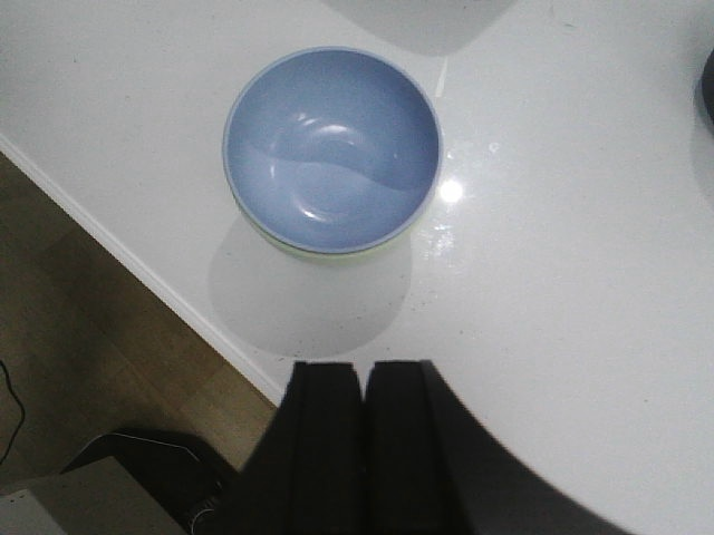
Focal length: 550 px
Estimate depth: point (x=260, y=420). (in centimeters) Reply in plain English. In camera coordinates, point (x=260, y=420) has a depth of 108.7 cm.
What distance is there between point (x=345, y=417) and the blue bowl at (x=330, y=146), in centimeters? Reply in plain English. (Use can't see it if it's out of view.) As the crow flies, point (x=345, y=417) to the blue bowl at (x=330, y=146) is 32.3 cm.
